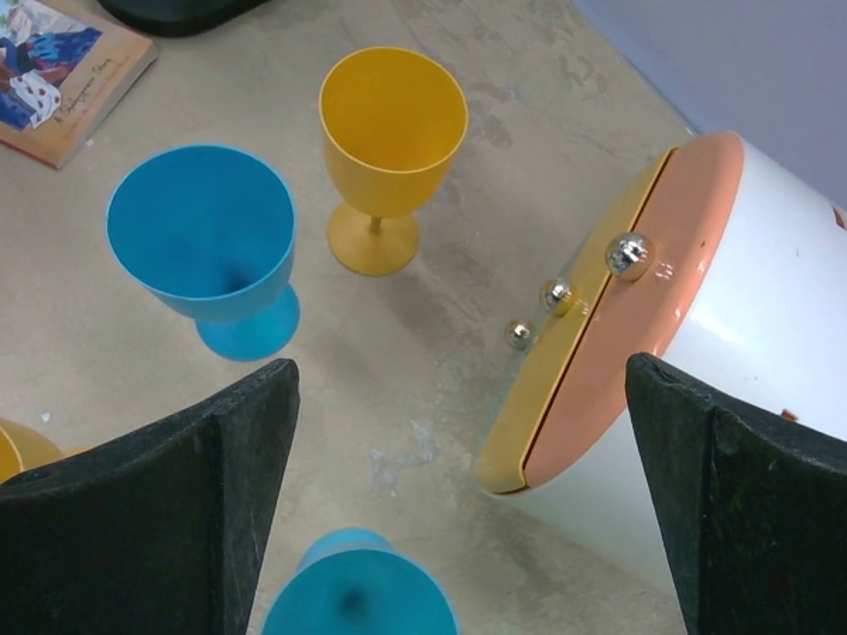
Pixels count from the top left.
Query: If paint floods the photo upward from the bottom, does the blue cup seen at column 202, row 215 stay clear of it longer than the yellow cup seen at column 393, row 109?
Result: No
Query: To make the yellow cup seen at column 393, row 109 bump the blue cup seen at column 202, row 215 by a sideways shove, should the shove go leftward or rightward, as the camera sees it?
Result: Leftward
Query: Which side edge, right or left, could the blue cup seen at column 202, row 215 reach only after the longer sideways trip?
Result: Right
